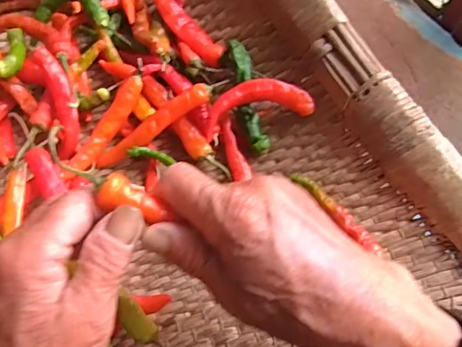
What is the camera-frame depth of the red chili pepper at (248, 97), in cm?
33.2
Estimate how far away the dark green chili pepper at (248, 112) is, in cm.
33.4
